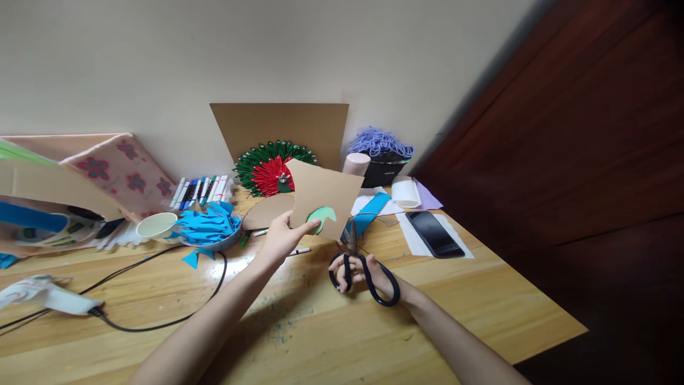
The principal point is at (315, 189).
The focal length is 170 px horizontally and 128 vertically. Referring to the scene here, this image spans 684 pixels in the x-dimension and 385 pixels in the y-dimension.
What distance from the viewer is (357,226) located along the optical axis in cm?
42.3

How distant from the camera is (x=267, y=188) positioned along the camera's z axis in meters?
0.501

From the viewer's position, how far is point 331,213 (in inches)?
11.57

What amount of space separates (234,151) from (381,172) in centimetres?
42.1

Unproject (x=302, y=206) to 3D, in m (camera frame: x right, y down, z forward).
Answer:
(-0.022, 0.039, 0.291)

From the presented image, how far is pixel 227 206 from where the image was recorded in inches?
14.85

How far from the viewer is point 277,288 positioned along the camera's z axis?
0.315 meters

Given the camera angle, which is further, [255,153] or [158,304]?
[255,153]

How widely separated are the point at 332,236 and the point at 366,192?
0.978 feet

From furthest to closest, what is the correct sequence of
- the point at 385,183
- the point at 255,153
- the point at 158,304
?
the point at 385,183, the point at 255,153, the point at 158,304

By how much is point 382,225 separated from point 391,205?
9.7 centimetres

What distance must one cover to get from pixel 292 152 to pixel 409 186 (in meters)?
0.391

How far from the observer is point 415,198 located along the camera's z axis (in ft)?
1.623

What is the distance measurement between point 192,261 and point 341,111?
22.07 inches

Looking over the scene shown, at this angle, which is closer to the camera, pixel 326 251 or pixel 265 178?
pixel 326 251

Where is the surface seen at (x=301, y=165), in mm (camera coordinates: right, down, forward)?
(-25, -58, 311)

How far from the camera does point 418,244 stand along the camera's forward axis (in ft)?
1.322

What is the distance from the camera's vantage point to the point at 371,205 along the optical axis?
0.493m

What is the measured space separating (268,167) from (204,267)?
0.334 meters

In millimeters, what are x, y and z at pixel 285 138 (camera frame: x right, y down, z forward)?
(-77, -177, 442)

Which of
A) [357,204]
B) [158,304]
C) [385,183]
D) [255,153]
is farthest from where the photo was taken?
[385,183]

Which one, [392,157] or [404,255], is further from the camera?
[392,157]

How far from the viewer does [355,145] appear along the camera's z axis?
0.477m
